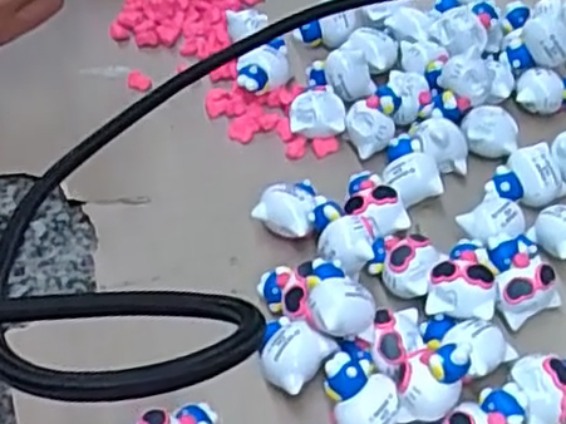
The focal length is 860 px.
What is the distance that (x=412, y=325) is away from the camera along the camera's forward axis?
12.60 inches

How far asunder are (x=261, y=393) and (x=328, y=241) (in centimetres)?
6.3

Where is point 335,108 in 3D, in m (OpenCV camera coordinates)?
(0.025, -0.048, 0.399)

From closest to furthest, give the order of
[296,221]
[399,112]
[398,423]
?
[398,423]
[296,221]
[399,112]

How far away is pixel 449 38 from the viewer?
0.408 metres

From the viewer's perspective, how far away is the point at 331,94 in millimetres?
401

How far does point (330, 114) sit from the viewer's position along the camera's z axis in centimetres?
39.5

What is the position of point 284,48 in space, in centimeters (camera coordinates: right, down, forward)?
(0.1, -8.1, 42.6)

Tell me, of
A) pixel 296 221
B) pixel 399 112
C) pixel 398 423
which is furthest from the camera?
pixel 399 112

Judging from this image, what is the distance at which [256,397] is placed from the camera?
1.064 ft

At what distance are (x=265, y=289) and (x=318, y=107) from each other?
0.097m

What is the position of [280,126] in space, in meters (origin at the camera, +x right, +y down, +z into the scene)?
(-0.001, -0.041, 0.406)

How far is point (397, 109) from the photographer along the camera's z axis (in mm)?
389

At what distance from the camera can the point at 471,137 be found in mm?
378

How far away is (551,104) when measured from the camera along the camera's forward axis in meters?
0.399

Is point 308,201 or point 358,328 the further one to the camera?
point 308,201

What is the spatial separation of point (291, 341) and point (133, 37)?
21.6 cm

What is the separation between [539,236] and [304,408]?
0.392 ft

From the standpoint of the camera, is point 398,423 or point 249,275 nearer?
point 398,423

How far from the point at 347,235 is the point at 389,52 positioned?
0.127 metres

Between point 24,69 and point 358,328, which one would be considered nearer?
point 358,328

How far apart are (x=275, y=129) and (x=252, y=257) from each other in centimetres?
7.2

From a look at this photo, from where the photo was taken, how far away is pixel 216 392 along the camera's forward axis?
0.324m
